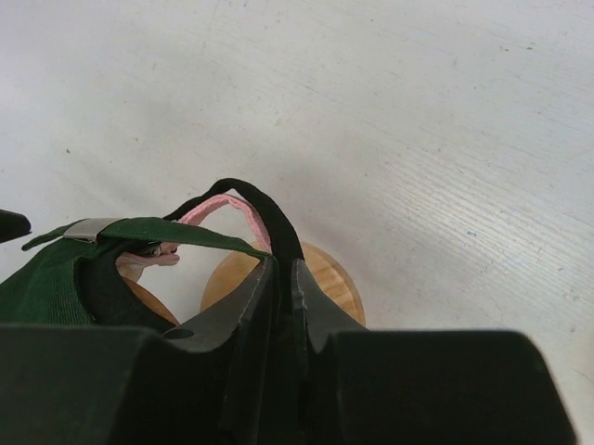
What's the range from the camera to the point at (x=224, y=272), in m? 0.335 m.
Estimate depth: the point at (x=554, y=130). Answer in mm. 266 mm.
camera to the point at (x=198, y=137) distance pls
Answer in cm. 37.3 cm.
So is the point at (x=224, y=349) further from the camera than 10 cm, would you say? No.
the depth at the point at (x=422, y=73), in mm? 298 mm.
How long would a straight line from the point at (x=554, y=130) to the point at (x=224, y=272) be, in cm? 29.0 cm.
